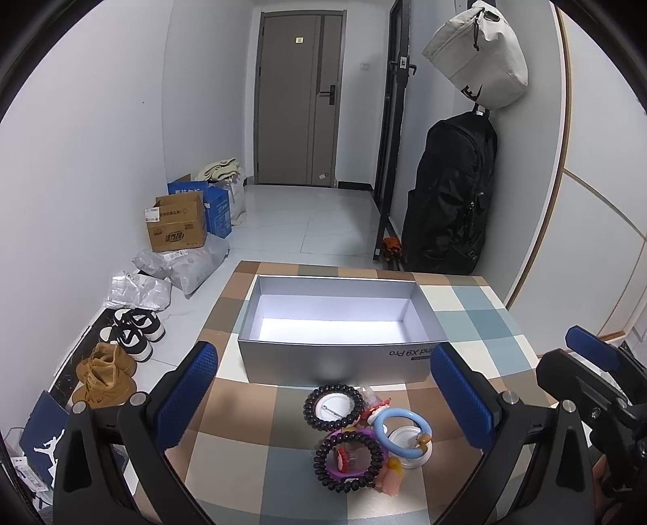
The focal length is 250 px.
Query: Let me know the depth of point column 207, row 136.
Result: 1404 mm
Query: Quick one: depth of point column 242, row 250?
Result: 1281 mm
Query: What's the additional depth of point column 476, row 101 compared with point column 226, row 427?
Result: 204 mm
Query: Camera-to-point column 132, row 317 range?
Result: 688 mm
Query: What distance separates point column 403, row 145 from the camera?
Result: 1257 mm
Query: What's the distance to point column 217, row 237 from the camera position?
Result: 1181 mm
